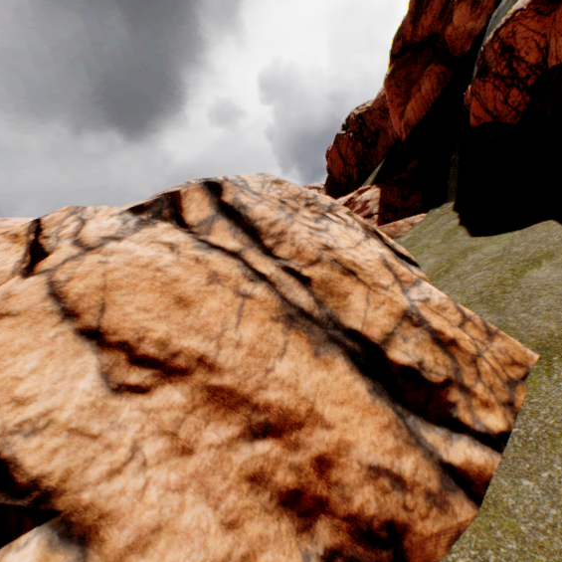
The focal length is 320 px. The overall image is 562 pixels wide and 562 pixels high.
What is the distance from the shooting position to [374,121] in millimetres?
48446

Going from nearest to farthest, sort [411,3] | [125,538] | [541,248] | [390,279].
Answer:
[125,538], [390,279], [541,248], [411,3]

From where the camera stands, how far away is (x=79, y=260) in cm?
518

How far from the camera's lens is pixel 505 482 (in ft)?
14.9

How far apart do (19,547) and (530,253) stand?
41.4ft

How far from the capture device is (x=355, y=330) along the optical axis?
18.3 feet

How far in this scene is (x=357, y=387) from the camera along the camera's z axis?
498 cm

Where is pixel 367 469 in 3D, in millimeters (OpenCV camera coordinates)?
(1205, 2636, 4318)

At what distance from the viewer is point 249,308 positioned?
5.27 meters

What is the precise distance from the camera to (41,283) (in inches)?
187

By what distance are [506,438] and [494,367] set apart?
127 cm

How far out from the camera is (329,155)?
57795 mm

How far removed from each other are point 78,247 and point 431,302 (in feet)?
22.3

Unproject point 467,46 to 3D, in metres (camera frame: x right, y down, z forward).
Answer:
(14.28, -17.98, 25.18)

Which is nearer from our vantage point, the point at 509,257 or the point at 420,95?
the point at 509,257

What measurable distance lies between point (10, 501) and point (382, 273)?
21.5 feet

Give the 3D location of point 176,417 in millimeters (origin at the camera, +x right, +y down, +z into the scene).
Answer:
(-1351, 1766, 4051)

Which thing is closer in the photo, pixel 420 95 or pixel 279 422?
pixel 279 422

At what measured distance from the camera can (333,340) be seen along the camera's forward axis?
5347 mm

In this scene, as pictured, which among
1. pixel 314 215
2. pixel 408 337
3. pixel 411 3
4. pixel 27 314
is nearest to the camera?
pixel 27 314

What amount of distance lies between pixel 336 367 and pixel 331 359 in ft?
0.49

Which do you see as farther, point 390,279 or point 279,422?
point 390,279

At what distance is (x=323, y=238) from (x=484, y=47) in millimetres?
16839
